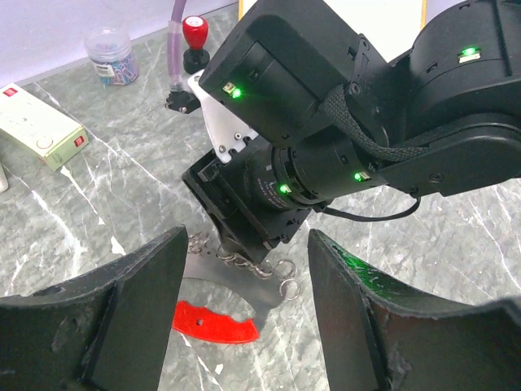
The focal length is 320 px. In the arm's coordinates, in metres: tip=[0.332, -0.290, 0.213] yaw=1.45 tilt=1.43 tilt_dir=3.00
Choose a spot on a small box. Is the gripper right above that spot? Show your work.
Small box: pixel (37, 125)
Going straight down, the gripper lands at: (237, 321)
Gap right in the image ≈ -0.241 m
Gap up in the image ≈ 0.197 m
Image right, in the arm's axes = (cos(yaw), sin(yaw)) = (cos(1.45), sin(1.45)) = (0.121, 0.993)
Image up, in the arm's axes = (-sin(yaw), cos(yaw)) = (-0.993, 0.121)
Move = gap right * image right + gap up * image up = -0.241 * (0.121, 0.993) + 0.197 * (-0.993, 0.121) = (-0.225, -0.215) m
Target = tip + move = (0.332, -0.290) + (-0.225, -0.215) = (0.107, -0.505) m
Length of the move = sqrt((-0.225)^2 + (-0.215)^2) = 0.311 m
Lined up (within 0.02 m)? 0.311 >= 0.02, so no
